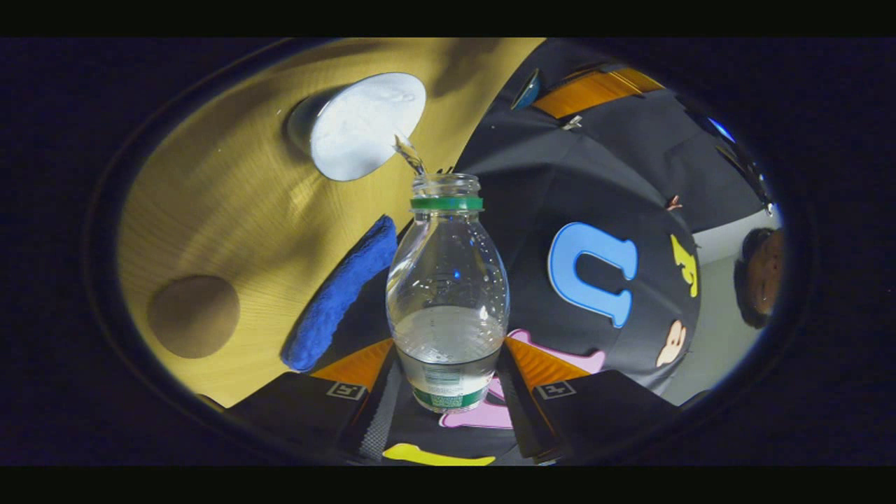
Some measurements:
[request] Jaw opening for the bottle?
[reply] 63 millimeters
